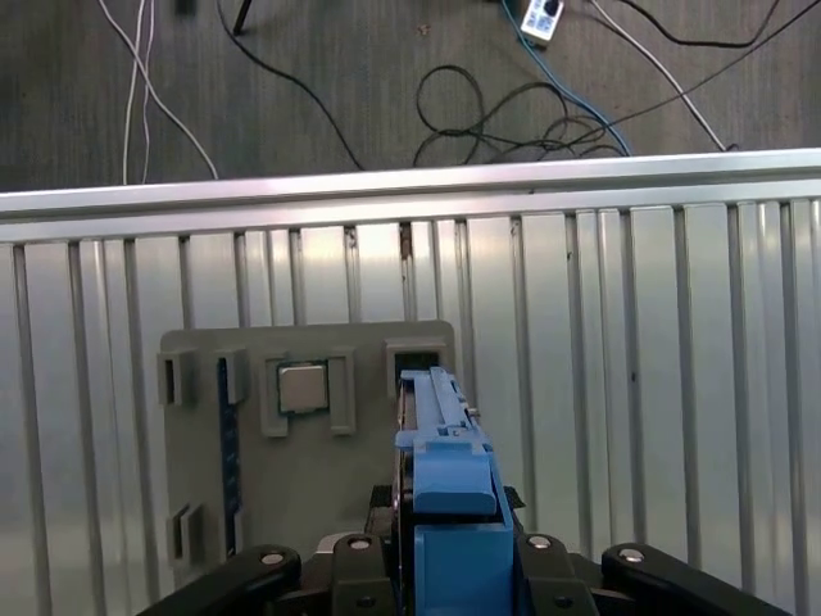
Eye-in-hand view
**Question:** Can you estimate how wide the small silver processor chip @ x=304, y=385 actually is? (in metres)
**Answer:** Best guess: 0.033 metres.

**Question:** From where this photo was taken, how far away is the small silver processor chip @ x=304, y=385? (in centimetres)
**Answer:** I'd estimate 35.1 centimetres.

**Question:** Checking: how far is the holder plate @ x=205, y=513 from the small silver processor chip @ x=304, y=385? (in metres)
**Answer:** Best guess: 0.118 metres.

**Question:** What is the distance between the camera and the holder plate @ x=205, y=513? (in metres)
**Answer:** 0.359 metres, roughly.

